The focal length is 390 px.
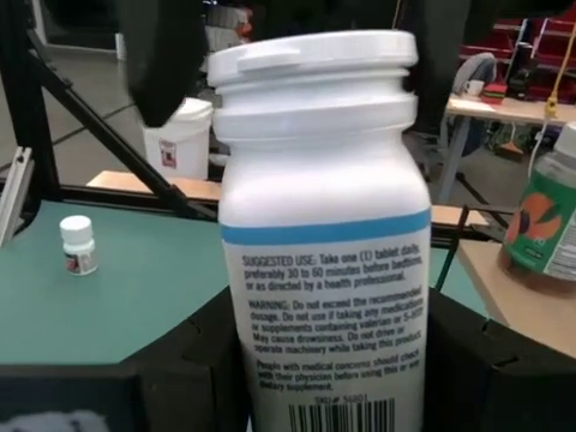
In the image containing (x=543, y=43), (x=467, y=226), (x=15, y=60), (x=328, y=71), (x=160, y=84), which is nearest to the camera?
(x=328, y=71)

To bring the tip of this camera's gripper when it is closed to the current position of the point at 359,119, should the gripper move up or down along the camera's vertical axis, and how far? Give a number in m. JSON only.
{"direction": "up", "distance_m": 0.035}

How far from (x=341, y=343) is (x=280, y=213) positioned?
25mm

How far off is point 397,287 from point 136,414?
0.150 ft

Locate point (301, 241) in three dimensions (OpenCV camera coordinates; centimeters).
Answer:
(0.2, 0.4, 6.3)

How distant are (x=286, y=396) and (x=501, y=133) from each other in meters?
4.216

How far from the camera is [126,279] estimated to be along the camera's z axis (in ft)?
1.531

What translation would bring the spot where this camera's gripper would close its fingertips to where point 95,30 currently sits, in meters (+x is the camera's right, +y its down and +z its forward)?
(-0.086, -0.092, 0.042)

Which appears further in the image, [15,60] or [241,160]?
[15,60]

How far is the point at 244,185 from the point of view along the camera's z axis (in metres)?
0.066

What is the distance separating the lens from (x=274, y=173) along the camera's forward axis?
6.4cm

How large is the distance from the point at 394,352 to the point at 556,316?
253 mm

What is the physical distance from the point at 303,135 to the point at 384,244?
0.022 m

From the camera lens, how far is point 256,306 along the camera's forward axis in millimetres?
68

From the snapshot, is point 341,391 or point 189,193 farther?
point 189,193

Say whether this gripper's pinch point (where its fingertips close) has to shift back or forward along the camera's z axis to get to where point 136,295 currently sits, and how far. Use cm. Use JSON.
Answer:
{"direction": "forward", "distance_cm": 33.4}

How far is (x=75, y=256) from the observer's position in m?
0.456

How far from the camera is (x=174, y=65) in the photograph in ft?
0.291

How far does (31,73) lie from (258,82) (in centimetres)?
57.2

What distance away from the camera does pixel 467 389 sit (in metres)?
0.064

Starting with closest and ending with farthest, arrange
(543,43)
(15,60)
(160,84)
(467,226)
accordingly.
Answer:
(160,84) < (15,60) < (467,226) < (543,43)

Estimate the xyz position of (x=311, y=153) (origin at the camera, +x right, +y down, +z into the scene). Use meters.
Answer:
(0.004, -0.010, 0.064)

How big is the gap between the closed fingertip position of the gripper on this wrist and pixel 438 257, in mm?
513

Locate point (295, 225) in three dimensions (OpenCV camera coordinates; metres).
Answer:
(0.001, 0.001, 0.063)

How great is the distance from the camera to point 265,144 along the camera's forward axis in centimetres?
6.4

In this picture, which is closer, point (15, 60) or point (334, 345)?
point (334, 345)

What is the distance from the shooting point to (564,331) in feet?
0.806
